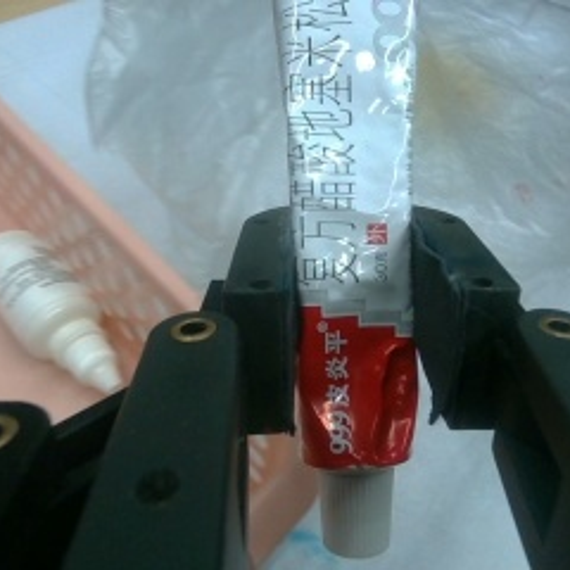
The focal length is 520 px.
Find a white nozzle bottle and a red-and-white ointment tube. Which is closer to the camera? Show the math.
White nozzle bottle: pixel (41, 300), depth ≈ 19.6 cm
Red-and-white ointment tube: pixel (345, 41), depth ≈ 8.7 cm
Compare the depths: 8.7 < 19.6
Closer to the camera: red-and-white ointment tube
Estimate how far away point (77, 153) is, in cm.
28.3
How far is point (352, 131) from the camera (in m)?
0.090
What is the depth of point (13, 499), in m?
0.052
